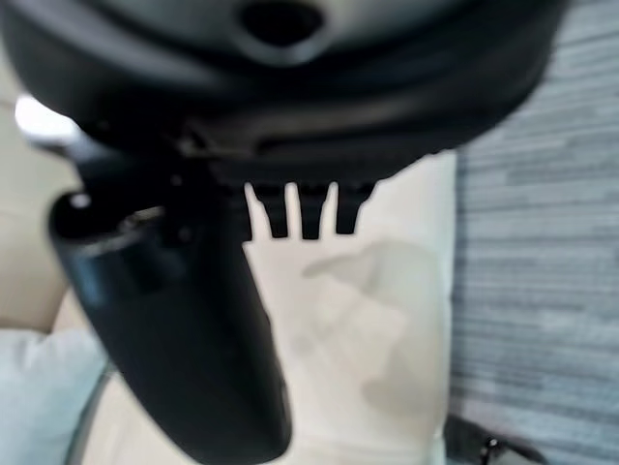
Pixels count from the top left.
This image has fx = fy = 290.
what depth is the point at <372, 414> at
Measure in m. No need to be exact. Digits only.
0.25

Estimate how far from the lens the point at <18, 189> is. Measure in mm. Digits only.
511

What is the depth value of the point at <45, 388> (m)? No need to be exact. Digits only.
0.35

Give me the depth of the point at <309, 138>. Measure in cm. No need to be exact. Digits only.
6

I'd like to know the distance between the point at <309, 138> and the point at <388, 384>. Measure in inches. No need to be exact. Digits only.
10

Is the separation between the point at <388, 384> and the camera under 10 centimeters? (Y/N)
N

